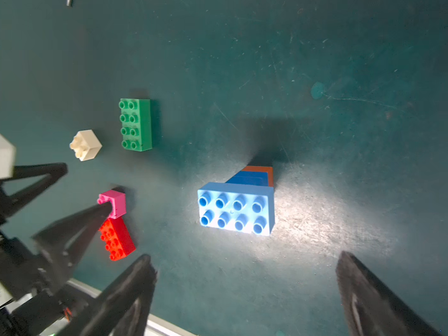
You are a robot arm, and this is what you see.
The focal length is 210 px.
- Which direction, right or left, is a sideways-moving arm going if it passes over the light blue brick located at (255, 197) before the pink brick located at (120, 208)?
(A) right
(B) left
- B
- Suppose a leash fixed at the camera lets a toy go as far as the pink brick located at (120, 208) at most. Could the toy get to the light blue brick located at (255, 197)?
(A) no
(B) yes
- B
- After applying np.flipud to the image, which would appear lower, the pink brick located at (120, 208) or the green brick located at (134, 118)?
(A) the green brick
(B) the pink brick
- A
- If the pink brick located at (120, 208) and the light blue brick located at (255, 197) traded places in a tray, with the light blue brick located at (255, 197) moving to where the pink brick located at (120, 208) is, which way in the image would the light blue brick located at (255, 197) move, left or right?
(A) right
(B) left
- B
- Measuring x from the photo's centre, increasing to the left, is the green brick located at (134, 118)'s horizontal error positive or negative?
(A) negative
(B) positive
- B
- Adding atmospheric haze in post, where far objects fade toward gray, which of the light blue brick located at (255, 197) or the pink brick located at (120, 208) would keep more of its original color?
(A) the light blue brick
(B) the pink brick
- A
